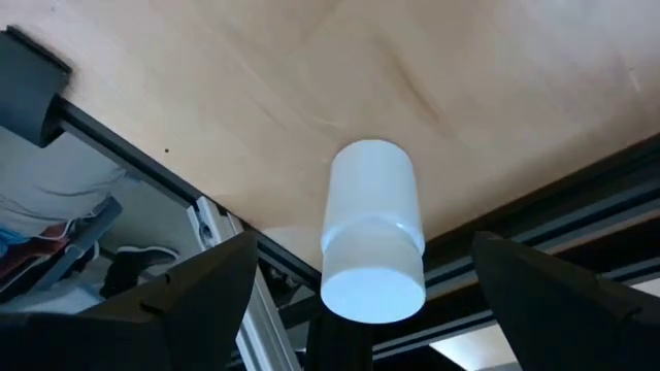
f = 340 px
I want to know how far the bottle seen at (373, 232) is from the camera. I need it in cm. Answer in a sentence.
The bottle seen at (373, 232) has a depth from the camera of 12.5 cm.
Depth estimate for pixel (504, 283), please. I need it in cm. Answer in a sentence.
Along the camera's viewing axis, pixel (504, 283) is 8.8 cm out.
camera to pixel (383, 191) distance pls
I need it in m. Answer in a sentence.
The camera is separated from pixel (383, 191) by 0.138 m.
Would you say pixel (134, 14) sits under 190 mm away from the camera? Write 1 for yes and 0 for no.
1
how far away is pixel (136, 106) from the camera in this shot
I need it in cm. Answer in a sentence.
Looking through the camera, pixel (136, 106) is about 16.1 cm away.
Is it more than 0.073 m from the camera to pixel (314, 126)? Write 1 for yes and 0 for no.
1
